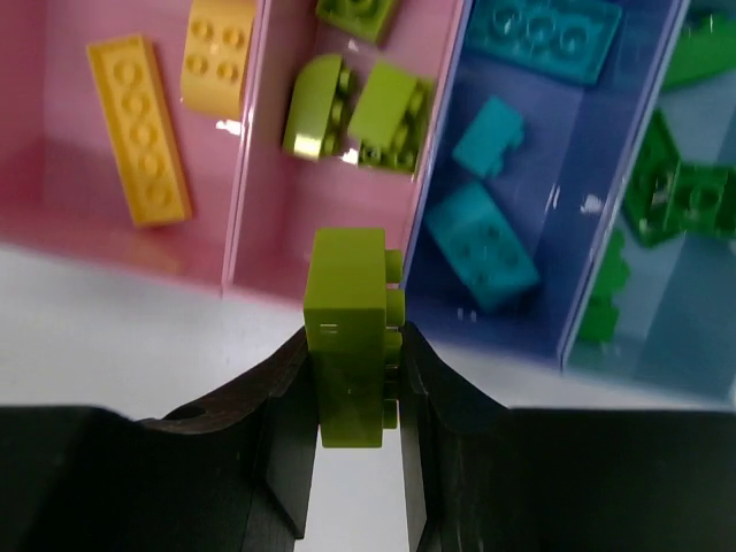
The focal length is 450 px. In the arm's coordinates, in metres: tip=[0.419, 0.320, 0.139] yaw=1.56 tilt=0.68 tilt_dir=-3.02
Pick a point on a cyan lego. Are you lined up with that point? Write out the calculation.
Cyan lego: at (481, 247)
Where the gripper would land if it went straight down: (360, 330)
Gap right in the image ≈ 0.047 m
Gap up in the image ≈ 0.019 m
Image right, in the arm's axes = (cos(yaw), sin(yaw)) = (cos(1.56), sin(1.56)) = (0.011, 1.000)
Image up, in the arm's axes = (-sin(yaw), cos(yaw)) = (-1.000, 0.011)
Move = gap right × image right + gap up × image up = 0.047 × (0.011, 1.000) + 0.019 × (-1.000, 0.011) = (-0.018, 0.047) m
New position = tip + move = (0.419, 0.320) + (-0.018, 0.047) = (0.401, 0.367) m
Length of the move = √((-0.018)² + 0.047²) = 0.050 m
Lined up (within 0.02 m)? 0.050 ≥ 0.02, so no
